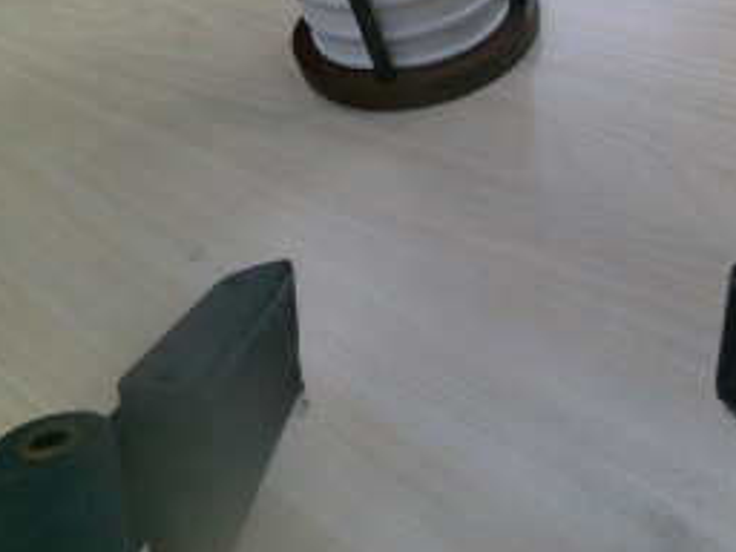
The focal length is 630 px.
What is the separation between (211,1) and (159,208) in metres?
0.154

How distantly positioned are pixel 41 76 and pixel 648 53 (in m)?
0.292

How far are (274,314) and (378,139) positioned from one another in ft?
0.512

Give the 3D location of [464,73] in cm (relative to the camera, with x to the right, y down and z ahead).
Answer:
(3.6, -7.6, 23.0)

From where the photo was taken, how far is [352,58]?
0.243 meters

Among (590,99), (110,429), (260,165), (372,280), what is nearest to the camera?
(110,429)

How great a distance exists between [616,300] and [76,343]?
168mm

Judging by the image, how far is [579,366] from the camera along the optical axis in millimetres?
158

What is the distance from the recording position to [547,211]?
0.191 m

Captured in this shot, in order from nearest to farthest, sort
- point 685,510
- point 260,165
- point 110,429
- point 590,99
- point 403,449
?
point 110,429
point 685,510
point 403,449
point 590,99
point 260,165

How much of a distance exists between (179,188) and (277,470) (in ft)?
0.418

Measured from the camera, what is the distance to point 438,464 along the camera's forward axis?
15.4cm

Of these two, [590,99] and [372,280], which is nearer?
[372,280]

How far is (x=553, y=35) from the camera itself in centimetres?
24.5

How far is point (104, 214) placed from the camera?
25.2 cm

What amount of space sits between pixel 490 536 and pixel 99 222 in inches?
7.31

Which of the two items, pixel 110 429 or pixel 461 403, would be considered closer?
pixel 110 429

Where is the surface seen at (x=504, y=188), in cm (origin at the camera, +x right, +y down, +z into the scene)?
(4.5, -2.9, 20.3)

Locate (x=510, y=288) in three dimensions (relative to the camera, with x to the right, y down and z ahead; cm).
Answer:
(4.2, 0.4, 17.8)

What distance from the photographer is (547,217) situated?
190 mm

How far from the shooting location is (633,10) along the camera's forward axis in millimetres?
242

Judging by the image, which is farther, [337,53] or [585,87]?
[337,53]

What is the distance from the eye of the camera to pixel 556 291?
0.173m
